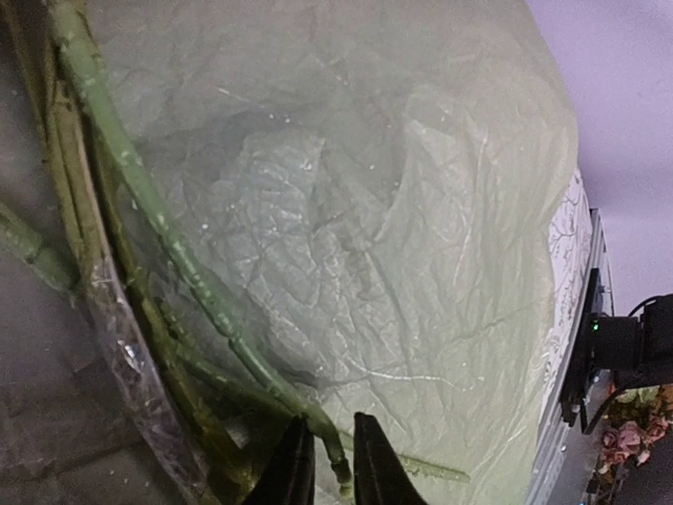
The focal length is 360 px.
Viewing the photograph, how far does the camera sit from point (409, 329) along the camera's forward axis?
12.4 cm

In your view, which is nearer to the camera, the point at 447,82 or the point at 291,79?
the point at 291,79

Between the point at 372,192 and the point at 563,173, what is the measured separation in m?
0.137

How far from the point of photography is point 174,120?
0.262 feet

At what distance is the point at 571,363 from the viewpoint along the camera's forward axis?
297 mm

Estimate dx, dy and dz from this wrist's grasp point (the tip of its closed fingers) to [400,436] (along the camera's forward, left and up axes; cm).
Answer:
(3.4, -2.6, -2.3)

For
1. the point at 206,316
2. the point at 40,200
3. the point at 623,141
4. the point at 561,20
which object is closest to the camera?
the point at 40,200

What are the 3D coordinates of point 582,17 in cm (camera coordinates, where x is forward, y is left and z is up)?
(27.9, -28.1, 26.1)

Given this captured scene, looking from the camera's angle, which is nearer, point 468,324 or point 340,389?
point 340,389

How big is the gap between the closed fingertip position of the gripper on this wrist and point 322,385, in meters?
0.015

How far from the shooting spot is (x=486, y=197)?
136mm

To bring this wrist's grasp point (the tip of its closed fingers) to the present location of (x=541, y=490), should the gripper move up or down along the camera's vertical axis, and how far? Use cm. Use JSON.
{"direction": "down", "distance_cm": 19.0}

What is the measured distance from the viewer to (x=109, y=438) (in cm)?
6.6

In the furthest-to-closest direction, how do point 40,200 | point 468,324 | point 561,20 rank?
point 561,20 → point 468,324 → point 40,200

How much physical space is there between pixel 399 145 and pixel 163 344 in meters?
0.087

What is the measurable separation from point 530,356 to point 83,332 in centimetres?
22.2

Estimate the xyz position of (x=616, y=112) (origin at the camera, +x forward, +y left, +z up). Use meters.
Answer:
(0.322, -0.347, 0.166)

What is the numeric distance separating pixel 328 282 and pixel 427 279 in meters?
0.042

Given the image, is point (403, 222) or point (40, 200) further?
point (403, 222)

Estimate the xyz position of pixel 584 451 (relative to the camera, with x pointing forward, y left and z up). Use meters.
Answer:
(0.394, -0.384, -0.312)

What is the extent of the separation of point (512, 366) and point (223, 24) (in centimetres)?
20.9

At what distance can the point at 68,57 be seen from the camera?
52 mm

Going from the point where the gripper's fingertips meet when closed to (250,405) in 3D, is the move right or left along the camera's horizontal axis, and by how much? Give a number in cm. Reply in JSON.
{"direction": "left", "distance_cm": 2.2}

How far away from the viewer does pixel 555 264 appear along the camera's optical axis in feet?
0.880

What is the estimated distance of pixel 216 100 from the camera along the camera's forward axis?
85 millimetres

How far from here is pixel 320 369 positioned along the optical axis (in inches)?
4.08
